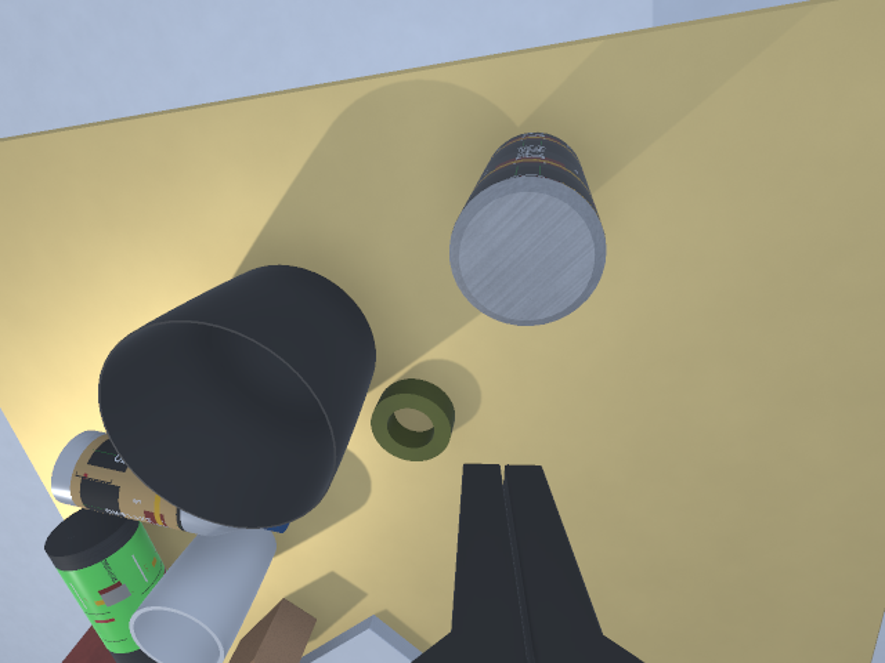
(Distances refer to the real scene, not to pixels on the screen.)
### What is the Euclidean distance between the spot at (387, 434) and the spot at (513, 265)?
8 in

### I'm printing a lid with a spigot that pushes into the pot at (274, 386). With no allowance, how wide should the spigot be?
5 in

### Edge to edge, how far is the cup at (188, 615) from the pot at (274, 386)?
4 in

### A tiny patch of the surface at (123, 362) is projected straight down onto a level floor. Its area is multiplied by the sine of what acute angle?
2°

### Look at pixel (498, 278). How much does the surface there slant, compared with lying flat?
0°

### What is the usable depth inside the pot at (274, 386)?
4 in

